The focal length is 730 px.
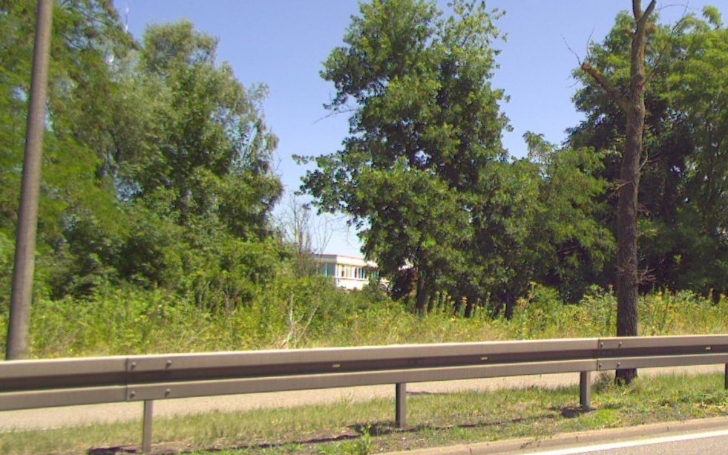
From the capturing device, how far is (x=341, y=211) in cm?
1993

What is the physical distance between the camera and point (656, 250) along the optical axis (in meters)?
22.1

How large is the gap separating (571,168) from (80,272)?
14464mm

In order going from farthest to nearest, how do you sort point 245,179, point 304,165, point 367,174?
point 245,179 > point 304,165 > point 367,174

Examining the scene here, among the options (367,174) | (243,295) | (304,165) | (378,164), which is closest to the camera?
(243,295)

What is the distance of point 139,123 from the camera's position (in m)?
26.1

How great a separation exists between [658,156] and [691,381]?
17370 mm

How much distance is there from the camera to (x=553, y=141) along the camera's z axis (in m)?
26.6

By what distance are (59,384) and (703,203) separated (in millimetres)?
24536

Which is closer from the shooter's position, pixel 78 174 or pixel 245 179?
pixel 78 174

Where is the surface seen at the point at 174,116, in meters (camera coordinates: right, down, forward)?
(-5.57, -3.22, 23.93)

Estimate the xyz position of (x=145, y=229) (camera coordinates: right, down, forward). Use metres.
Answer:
(-5.81, 0.09, 21.50)

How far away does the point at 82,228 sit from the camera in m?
20.6

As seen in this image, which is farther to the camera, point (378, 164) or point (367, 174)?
point (378, 164)

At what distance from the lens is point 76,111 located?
25575 mm

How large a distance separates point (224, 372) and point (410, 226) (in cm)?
1381

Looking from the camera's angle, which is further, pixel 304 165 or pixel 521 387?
pixel 304 165

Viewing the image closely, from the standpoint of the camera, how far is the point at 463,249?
20495 mm

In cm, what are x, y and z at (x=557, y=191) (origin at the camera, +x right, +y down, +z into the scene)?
(644, -118, 2373)

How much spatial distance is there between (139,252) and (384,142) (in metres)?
7.33

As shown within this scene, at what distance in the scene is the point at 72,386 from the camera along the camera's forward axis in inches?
206

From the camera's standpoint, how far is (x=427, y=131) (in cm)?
2030

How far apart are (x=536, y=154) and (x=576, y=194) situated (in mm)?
2379
